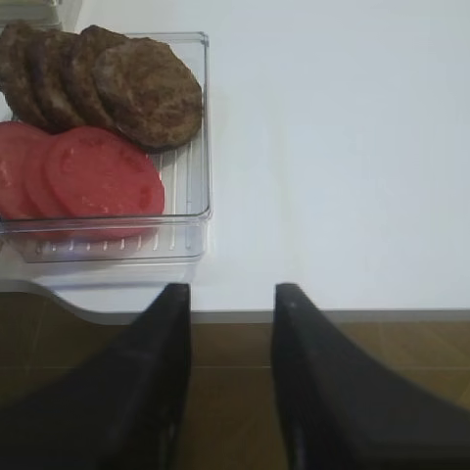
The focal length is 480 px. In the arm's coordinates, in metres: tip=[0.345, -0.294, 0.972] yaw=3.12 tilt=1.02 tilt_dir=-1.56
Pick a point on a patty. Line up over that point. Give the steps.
Patty: pixel (151, 93)
Where the gripper would land: (246, 448)
Error right in the picture: about -0.066 m
Error up in the picture: about 0.235 m
Picture right, in the arm's axes = (cos(yaw), sin(yaw)) = (cos(3.12), sin(3.12)) = (-1.000, 0.022)
Picture up, in the arm's axes = (-sin(yaw), cos(yaw)) = (-0.022, -1.000)
Move = error right * picture right + error up * picture up = -0.066 * (-1.000, 0.022) + 0.235 * (-0.022, -1.000) = (0.061, -0.236) m
Goal = tip + move = (0.345, -0.294) + (0.061, -0.236) = (0.406, -0.530) m
Length of the move = sqrt(0.061^2 + (-0.236)^2) = 0.244 m
Lined up before the move (within 0.02 m)? 0.244 >= 0.02, so no
